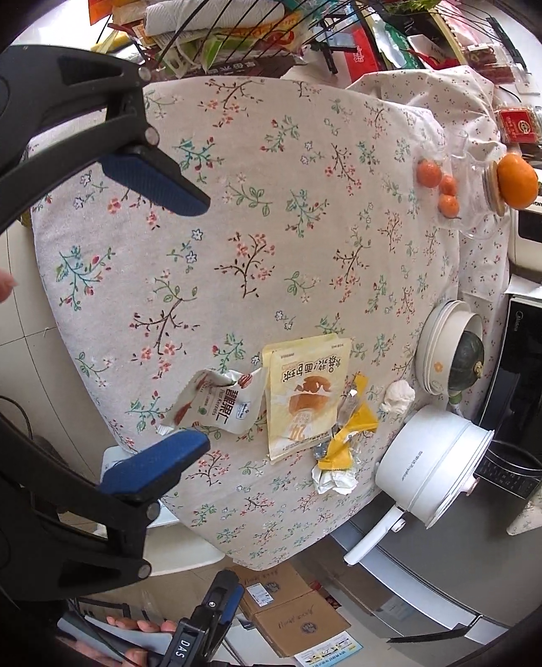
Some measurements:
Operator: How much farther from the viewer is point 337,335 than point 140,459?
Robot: approximately 20.9 cm
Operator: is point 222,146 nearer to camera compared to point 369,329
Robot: yep
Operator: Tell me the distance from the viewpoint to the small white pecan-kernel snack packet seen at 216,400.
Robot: approximately 21.1 cm
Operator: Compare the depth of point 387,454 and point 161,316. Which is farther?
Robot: point 387,454
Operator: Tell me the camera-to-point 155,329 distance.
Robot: approximately 18.3 cm
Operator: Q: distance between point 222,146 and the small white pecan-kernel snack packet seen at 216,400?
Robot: approximately 21.5 cm
